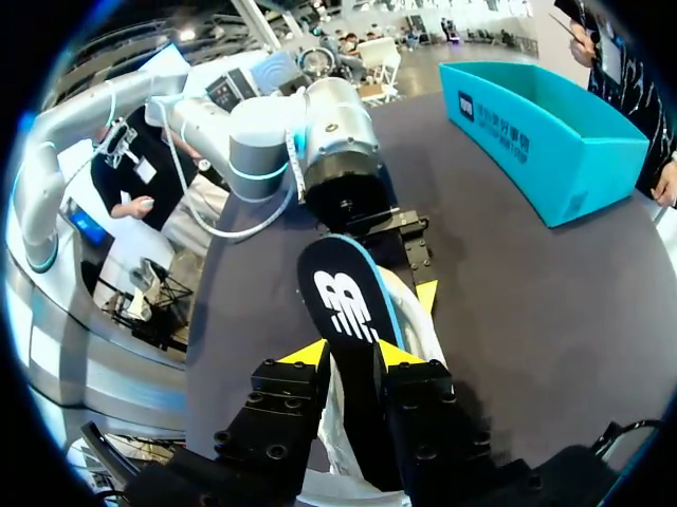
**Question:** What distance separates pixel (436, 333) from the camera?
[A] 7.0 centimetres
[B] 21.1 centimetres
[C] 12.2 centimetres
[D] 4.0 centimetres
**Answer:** B

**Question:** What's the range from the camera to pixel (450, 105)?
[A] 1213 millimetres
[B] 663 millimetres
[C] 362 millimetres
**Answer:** C

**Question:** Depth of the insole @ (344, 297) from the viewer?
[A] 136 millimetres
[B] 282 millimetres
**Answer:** A

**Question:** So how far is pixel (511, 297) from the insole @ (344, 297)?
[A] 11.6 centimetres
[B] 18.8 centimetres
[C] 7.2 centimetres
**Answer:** B

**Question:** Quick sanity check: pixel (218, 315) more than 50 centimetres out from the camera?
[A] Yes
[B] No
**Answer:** B

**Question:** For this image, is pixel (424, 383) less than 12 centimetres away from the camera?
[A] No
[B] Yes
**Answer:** B

